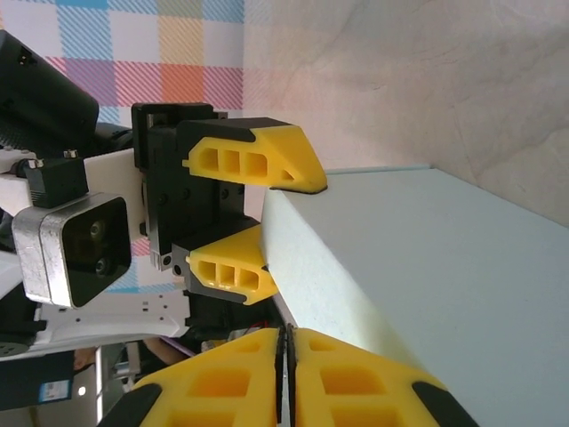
- In this picture, how far from the camera is the box seen at (444, 267)? Answer in meters. Round it. Format: JSON
- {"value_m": 0.11}
- What's the depth to the spot at pixel (212, 124)? Answer in meters. Round it. Format: JSON
- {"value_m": 0.16}
- So how far away from us is the spot at pixel (251, 26) in this picture? Answer in meters. Round it. Format: JSON
- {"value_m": 0.62}
- farther from camera: the spot at pixel (38, 369) than the spot at pixel (200, 227)? Format: JSON
- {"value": true}
- What is the depth value of the spot at pixel (36, 149)? Answer in meters. Round it. Format: JSON
- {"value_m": 0.20}
- distance the spot at pixel (36, 149) and the box seen at (444, 267)
Answer in meters. Round it. Format: JSON
- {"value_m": 0.22}
